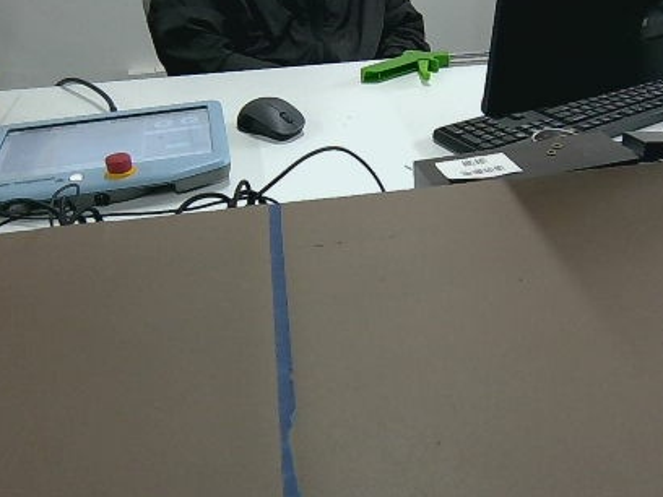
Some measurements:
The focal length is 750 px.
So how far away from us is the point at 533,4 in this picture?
About 650 millimetres.
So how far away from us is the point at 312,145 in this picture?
About 1012 millimetres.
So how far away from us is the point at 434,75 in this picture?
About 1224 millimetres.
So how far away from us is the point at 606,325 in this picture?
About 485 millimetres.
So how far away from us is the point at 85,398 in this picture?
About 466 millimetres.
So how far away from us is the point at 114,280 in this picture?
About 575 millimetres.
